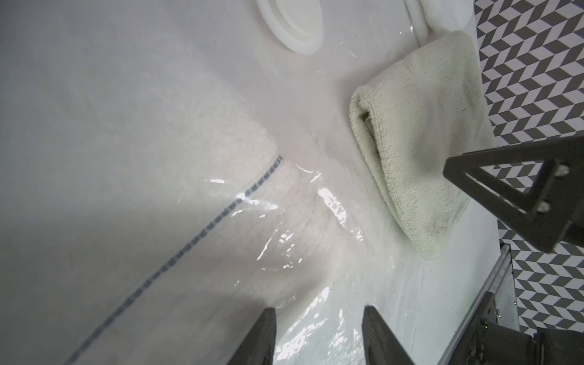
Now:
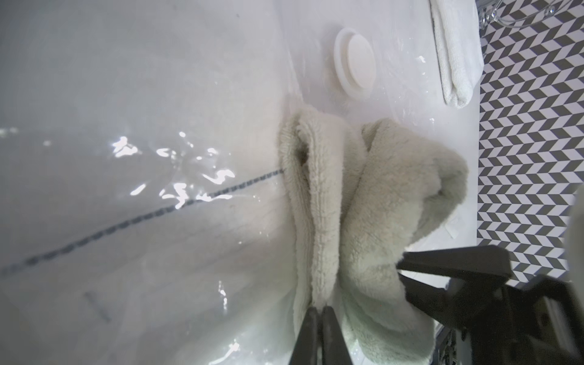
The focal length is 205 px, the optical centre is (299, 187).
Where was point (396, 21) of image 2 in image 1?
out of view
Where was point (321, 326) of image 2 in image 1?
on the gripper
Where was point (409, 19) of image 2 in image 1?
out of view
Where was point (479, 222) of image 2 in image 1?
hidden
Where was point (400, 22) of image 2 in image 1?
out of view
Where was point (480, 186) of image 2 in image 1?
hidden
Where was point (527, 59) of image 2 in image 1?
out of view
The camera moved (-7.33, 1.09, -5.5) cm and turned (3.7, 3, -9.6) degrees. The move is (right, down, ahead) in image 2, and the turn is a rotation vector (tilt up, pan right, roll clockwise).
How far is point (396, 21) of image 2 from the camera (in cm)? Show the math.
Same point in image 1: out of view, so can't triangulate
Depth by eye ≈ 24.2 cm
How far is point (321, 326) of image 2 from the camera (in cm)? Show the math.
Same point in image 1: it moves with the camera, so can't triangulate
Depth by eye ≈ 7.8 cm
